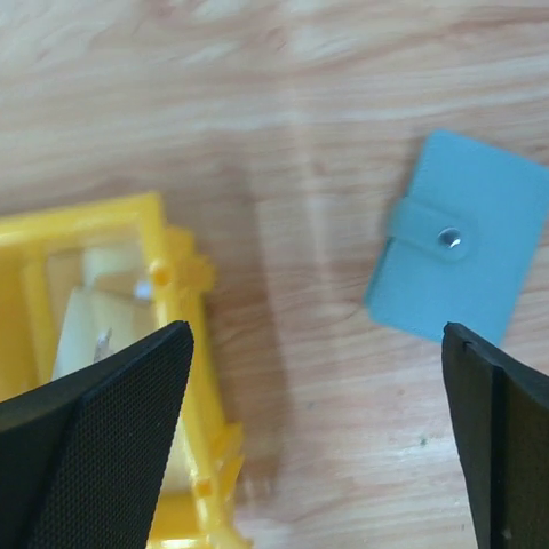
- If we cropped this photo down to only its left half, would the part of the yellow bin @ (5, 223) still be in it?
= yes
- Would the yellow bin @ (5, 223) sit on the right once the photo is rotated through 180 degrees?
= yes
- Cropping away the half of the image without the part of the card holder @ (462, 238), which half would be kept, left or right?
= right
- For a person standing where the camera is and facing the same way, which hand, right or left, is nearer to the card holder @ (462, 238)?
= right
